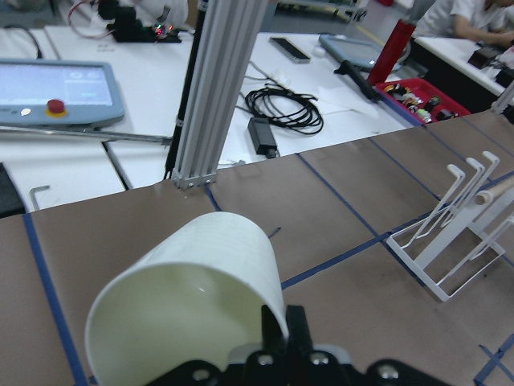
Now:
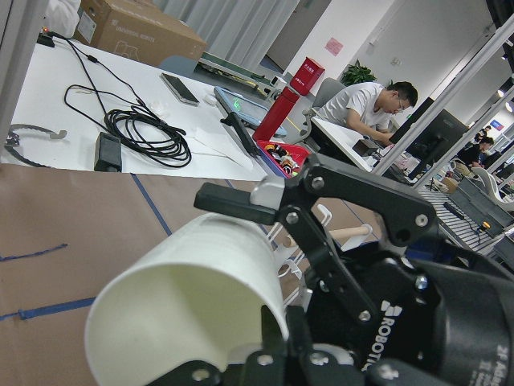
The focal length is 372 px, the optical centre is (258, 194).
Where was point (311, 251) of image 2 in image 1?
moved
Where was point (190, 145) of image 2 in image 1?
[319, 107]
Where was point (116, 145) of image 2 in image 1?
[266, 127]
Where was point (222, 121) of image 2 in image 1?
[335, 72]
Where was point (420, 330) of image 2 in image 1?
out of view
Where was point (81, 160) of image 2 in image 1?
[244, 147]
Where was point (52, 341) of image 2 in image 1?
[305, 305]
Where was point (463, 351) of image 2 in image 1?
out of view
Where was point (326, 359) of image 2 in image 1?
on the gripper
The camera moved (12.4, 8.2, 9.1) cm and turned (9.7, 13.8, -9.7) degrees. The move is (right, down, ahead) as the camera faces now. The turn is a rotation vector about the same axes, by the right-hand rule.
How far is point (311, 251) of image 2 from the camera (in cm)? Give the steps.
Match in image 1: it moved, so can't triangulate
Depth: about 16.9 cm
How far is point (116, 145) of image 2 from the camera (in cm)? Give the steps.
Match in image 1: (266, 127)
Lens distortion: small
With the camera's turn undone = (266, 127) rotated by (-9.7, -13.8, 9.7) degrees = (182, 185)
Parallax in x = 182 - 116 = 66 px
Pixels from centre = 182 - 258 = -76 px
Depth = (focal length * move right - pixels from centre * move ahead) / parallax = (372 * 12.4 - (-76) * 9.1) / 66 = (4612.8 - (-691.6)) / 66 = 5304.4 / 66 = 80.4 cm
